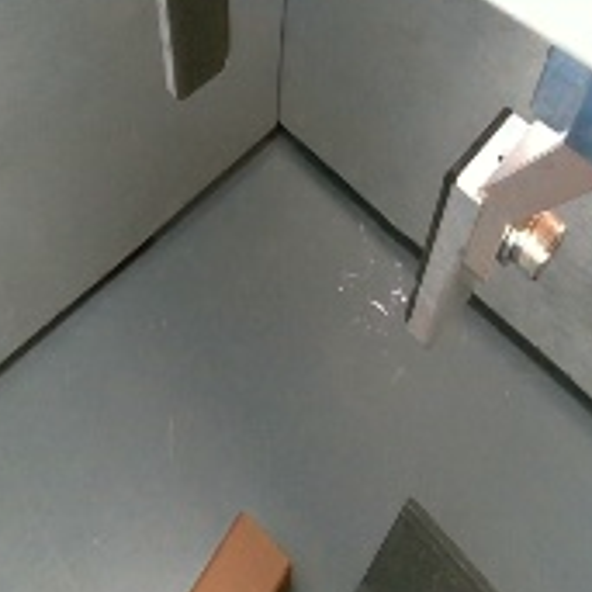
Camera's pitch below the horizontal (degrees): 54
